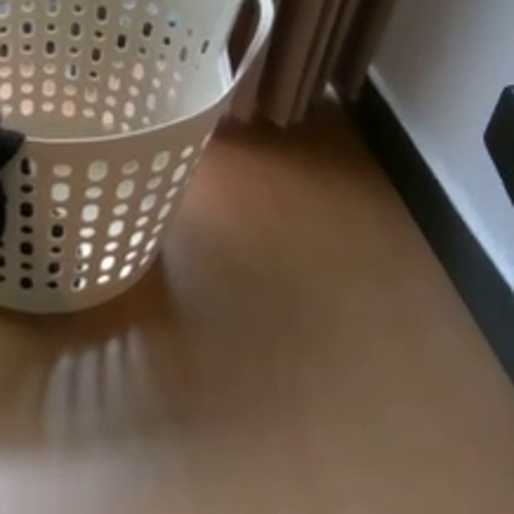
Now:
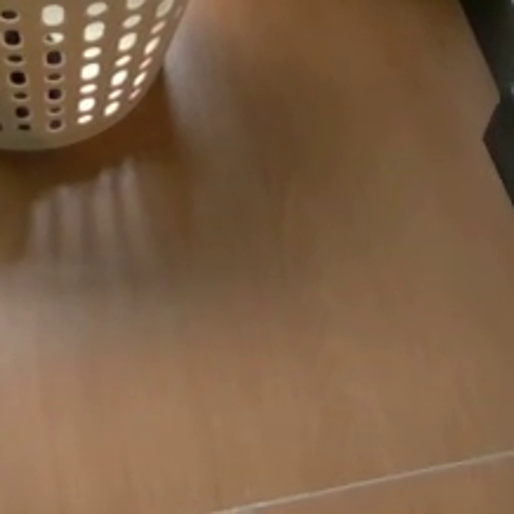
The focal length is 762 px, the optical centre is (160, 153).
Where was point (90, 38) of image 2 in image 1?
[121, 195]
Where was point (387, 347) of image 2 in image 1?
[379, 488]
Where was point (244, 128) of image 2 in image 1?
[234, 299]
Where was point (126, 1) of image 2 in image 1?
[152, 163]
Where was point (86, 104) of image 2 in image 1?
[106, 263]
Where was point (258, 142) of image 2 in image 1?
[247, 311]
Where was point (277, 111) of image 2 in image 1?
[261, 286]
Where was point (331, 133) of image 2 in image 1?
[309, 304]
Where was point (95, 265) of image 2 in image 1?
[110, 414]
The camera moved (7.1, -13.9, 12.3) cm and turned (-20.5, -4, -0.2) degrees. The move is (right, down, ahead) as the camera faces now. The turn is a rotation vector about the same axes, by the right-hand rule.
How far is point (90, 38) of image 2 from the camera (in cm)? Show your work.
In image 1: (121, 195)
Lens distortion: small
Without the rotation = (121, 195) rotated by (20.5, 4, 0.2) degrees = (175, -85)
Parallax in y = -85 - 38 = -123 px
Pixels from centre = -85 - 153 = -238 px
Depth = (focal length * move down - pixels from centre * move ahead) / parallax = (762 * (-13.9) - (-238) * 12.3) / (-123) = (-10591.8 - (-2927.4)) / (-123) = -7664.4 / (-123) = 62.3 cm
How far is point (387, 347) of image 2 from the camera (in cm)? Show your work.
In image 1: (379, 488)
Lens distortion: small
Without the rotation = (379, 488) rotated by (20.5, 4, 0.2) degrees = (416, 200)
Parallax in y = 200 - 347 = -147 px
Pixels from centre = 200 - 153 = 47 px
Depth = (focal length * move down - pixels from centre * move ahead) / parallax = (762 * (-13.9) - 47 * 12.3) / (-147) = (-10591.8 - 578.1) / (-147) = -11169.9 / (-147) = 76.0 cm
